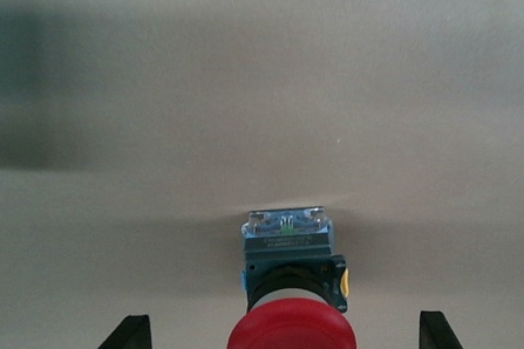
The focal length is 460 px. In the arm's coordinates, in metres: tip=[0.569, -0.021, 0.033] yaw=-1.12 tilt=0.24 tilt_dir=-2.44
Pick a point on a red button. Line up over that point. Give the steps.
Red button: at (293, 347)
Spot straight below the gripper: (288, 324)
Offset right in the image ≈ 0.002 m
Offset up in the image ≈ 0.017 m (measured in the arm's xy plane; from this camera angle, the point appears below the landing spot)
Image right, in the arm's axes = (cos(yaw), sin(yaw)) = (cos(-1.12), sin(-1.12)) = (0.436, -0.900)
Image up, in the arm's axes = (-sin(yaw), cos(yaw)) = (0.900, 0.436)
Move = offset right × image right + offset up × image up = 0.002 × (0.436, -0.900) + 0.017 × (0.900, 0.436) = (0.016, 0.006) m
Target = tip + move = (0.569, -0.021) + (0.016, 0.006) = (0.585, -0.015) m
Distance to move = √(0.016² + 0.006²) = 0.017 m
Already lined up (within 0.02 m)? 0.017 < 0.02, so yes
